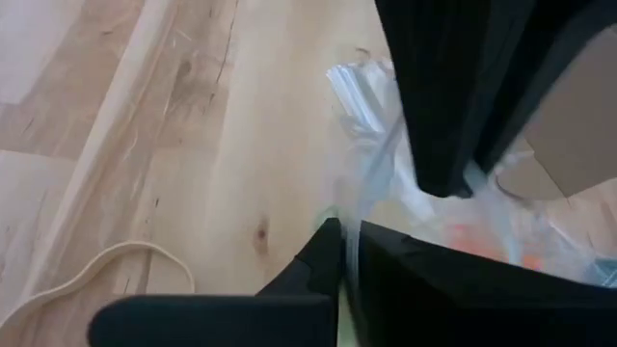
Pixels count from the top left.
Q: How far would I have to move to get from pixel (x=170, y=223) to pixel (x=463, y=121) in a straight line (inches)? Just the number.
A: 7.3
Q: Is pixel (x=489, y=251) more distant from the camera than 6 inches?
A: Yes.
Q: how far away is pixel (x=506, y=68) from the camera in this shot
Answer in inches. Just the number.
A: 3.2
